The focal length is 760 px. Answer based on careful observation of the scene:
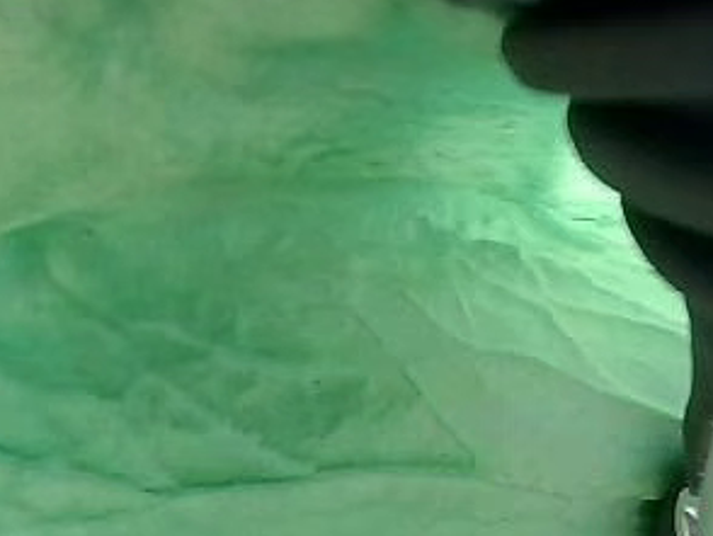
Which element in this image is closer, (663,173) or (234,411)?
(663,173)

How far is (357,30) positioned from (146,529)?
0.07 m

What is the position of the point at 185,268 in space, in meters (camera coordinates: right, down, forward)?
(-0.023, 0.000, 0.102)

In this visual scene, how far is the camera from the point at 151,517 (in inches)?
3.72

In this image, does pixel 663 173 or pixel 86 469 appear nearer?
pixel 663 173

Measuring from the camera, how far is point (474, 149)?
0.10 meters

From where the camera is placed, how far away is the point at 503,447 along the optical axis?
0.10 m

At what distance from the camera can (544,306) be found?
102 mm

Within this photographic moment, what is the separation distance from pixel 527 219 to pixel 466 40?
0.03 m

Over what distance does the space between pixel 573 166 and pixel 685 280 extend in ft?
0.12

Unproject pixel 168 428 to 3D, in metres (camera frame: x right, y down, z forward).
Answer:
(-0.024, 0.020, 0.095)

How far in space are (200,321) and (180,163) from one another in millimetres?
22

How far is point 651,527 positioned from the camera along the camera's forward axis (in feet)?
0.33

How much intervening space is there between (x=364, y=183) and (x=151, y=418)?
44mm

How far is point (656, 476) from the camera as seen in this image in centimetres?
10.1

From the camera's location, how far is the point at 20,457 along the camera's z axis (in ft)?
0.30

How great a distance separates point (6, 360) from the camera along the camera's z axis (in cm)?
9.3

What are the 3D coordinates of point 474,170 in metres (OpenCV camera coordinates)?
(0.015, -0.012, 0.105)

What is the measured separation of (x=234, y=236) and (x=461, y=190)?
0.103ft

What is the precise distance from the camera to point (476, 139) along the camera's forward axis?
10.1 cm
